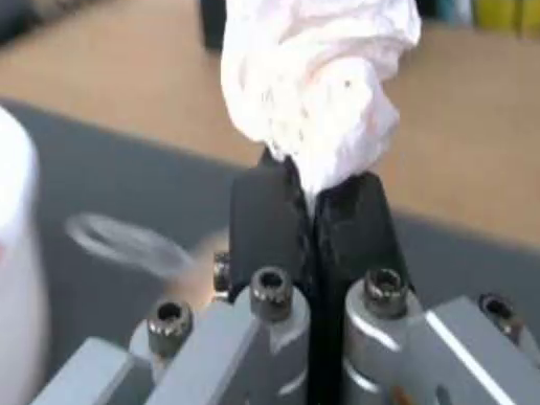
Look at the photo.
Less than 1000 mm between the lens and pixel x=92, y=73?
Yes
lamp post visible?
No
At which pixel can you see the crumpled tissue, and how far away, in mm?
x=318, y=60, 124 mm
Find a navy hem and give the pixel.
Navy hem not found
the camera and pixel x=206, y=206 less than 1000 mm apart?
Yes
